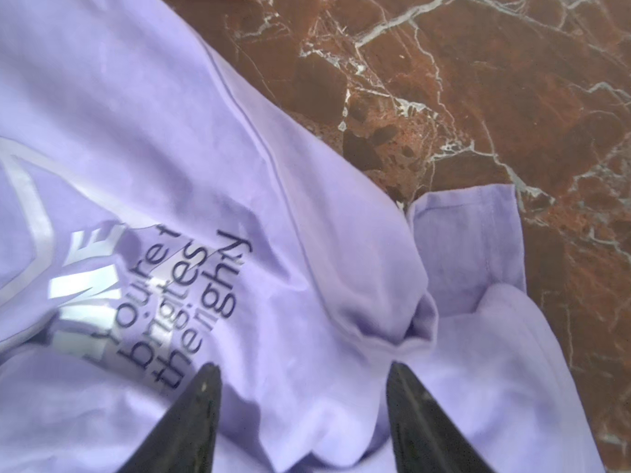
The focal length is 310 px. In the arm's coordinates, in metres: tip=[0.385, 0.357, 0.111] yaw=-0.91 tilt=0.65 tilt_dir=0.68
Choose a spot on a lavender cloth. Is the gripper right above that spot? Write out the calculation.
Lavender cloth: at (120, 228)
Spot straight below the gripper: (300, 318)
Gap right in the image: about -0.108 m
Gap up in the image: about 0.051 m
Image right, in the arm's axes = (cos(yaw), sin(yaw)) = (cos(-0.91), sin(-0.91)) = (0.614, -0.790)
Image up, in the arm's axes = (-sin(yaw), cos(yaw)) = (0.790, 0.614)
Move = gap right * image right + gap up * image up = -0.108 * (0.614, -0.790) + 0.051 * (0.790, 0.614) = (-0.026, 0.117) m
Target = tip + move = (0.385, 0.357) + (-0.026, 0.117) = (0.359, 0.474) m
Distance to move = sqrt((-0.026)^2 + 0.117^2) = 0.120 m
Lined up (within 0.02 m)? 0.120 >= 0.02, so no
